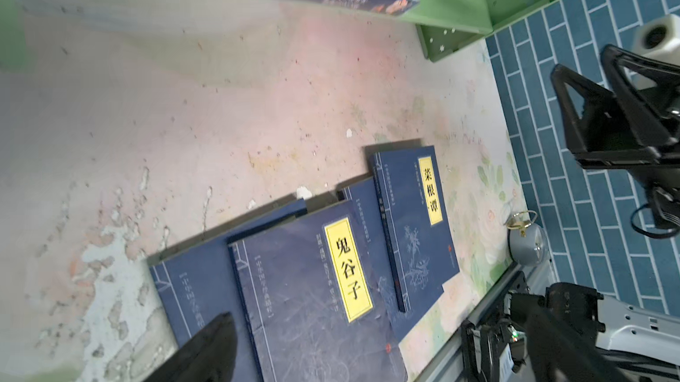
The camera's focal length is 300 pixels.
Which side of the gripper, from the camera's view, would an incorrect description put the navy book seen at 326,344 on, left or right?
right
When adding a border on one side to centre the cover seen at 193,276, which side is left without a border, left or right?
right
